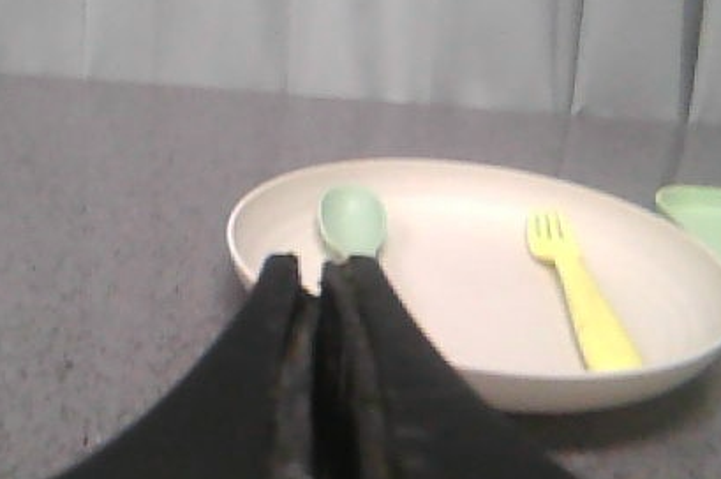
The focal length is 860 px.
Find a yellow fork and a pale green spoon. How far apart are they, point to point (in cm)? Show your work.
Yellow fork: at (580, 296), depth: about 38.7 cm
Pale green spoon: at (353, 221), depth: about 44.0 cm
Offset in the image plane: about 10.4 cm
Depth offset = 44.0 - 38.7 = 5.3 cm
Distance = sqrt(offset in the image plane^2 + depth offset^2) = sqrt(10.4^2 + 5.3^2) = 11.7 cm
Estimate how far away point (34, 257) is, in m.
0.414
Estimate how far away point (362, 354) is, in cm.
9.3
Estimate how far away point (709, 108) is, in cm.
79.2
